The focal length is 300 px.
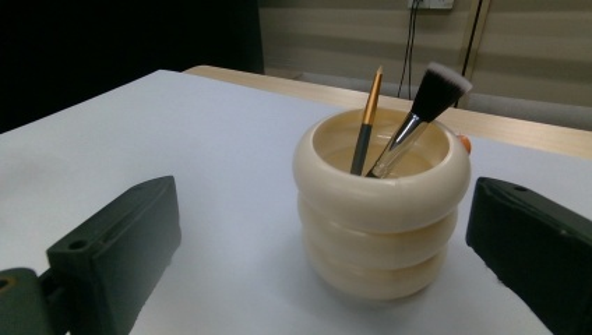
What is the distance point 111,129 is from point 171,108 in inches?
3.58

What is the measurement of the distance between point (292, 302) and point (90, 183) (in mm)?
274

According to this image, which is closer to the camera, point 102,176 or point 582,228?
point 582,228

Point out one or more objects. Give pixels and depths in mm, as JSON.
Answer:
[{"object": "holder", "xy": [380, 203], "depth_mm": 149}, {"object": "thin gold-and-dark pencil-like stick", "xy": [367, 110], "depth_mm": 208}]

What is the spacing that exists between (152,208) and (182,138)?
34.9 centimetres

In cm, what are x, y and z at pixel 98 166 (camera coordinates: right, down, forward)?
(-23.8, 0.0, 36.4)

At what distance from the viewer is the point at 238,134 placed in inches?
15.49

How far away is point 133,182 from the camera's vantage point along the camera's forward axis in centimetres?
33.4

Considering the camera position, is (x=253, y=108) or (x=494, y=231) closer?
(x=494, y=231)

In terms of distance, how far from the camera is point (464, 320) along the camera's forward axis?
7.33 inches

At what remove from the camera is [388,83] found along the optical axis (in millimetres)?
1489

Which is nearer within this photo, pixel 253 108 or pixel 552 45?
pixel 253 108

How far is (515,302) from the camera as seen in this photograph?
19.2 cm

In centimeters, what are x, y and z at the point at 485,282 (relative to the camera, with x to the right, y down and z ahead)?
(12.9, 7.9, 20.4)

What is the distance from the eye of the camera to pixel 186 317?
0.670 feet

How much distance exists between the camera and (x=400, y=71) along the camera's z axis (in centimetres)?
143.0

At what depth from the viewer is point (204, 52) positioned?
1.17 m

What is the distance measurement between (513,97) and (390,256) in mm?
1414
